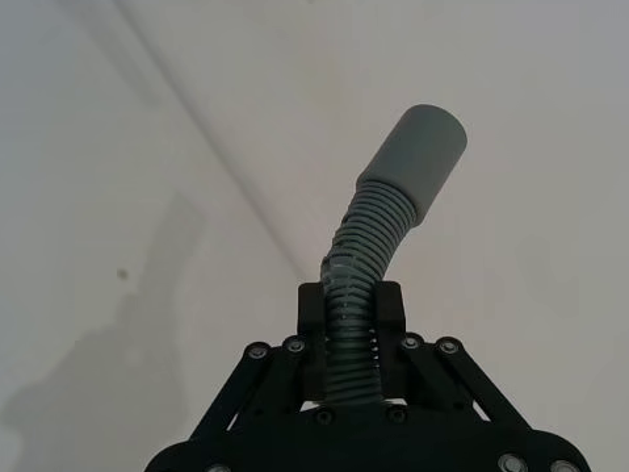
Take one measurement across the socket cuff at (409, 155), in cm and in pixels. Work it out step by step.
Physical size ≈ 2.6 cm
Edge pixels: (386, 139), (445, 180)
Size in pixels = √((445 - 386)² + (180 - 139)²) = 72 px
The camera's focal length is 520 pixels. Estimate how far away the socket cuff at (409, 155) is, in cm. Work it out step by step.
Distance = focal length · physical size / size in pixels = 520 · 2.6 / 72 = 18.8 cm
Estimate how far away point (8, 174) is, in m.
0.24
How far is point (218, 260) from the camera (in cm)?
30.9
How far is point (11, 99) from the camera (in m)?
0.26
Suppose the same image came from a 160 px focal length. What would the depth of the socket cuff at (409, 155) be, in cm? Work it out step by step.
Distance = focal length · physical size / size in pixels = 160 · 2.6 / 72 = 5.8 cm
